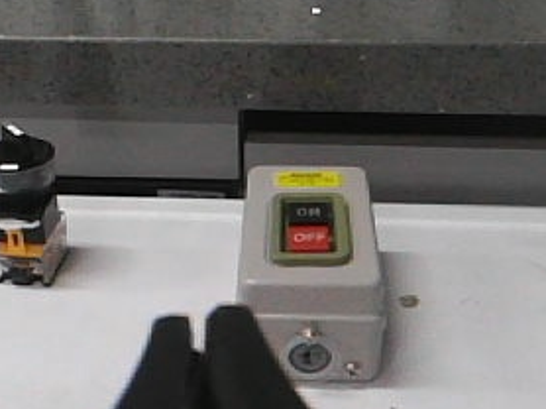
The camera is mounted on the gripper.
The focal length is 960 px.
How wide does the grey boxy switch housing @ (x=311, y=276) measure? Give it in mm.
about 56 mm

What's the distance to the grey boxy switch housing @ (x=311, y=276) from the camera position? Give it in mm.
about 380 mm

